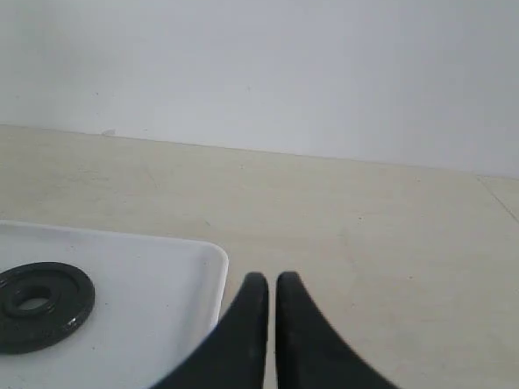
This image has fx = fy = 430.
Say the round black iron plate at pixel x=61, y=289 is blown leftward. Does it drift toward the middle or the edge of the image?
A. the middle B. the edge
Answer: B
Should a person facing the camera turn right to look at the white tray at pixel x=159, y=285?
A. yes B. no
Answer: A
